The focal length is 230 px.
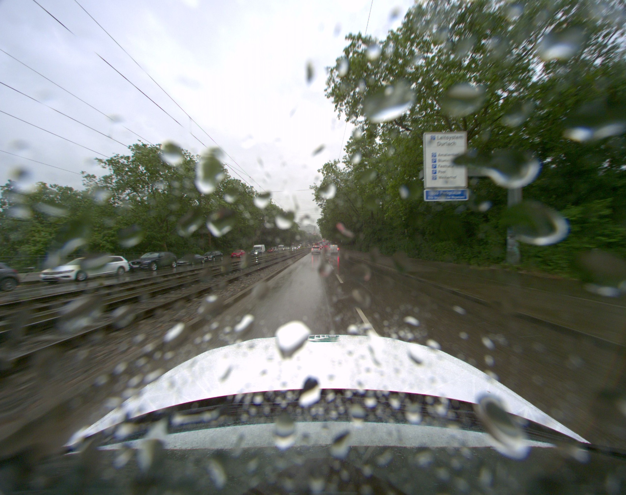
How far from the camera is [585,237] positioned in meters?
8.12

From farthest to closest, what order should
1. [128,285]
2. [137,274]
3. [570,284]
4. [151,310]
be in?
[137,274]
[128,285]
[570,284]
[151,310]

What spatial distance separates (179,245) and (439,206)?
116 ft

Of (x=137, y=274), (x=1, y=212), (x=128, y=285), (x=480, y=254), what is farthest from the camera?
(x=1, y=212)

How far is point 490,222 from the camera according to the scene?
12.4 m

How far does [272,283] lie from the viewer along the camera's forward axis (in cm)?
968

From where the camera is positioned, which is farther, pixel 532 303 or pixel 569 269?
pixel 569 269

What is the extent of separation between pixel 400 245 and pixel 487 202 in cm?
1218

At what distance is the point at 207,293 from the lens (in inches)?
292

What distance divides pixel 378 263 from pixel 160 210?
26081mm

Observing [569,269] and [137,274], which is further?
[137,274]

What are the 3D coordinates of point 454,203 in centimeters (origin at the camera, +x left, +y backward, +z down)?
(-780, -1331, -236)

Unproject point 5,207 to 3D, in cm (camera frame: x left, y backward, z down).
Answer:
(5488, -4120, -678)

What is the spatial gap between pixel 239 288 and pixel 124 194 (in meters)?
31.4

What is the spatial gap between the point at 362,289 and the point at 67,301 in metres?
8.44

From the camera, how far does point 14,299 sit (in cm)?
720

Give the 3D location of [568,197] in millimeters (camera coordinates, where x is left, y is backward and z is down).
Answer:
(-12628, -11770, -2419)

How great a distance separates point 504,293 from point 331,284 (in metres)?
5.28

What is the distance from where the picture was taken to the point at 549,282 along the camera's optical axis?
29.5 ft

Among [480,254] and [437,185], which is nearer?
[437,185]

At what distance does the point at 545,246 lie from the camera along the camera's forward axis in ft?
29.9

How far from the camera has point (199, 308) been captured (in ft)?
18.0

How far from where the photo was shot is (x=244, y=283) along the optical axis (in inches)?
363
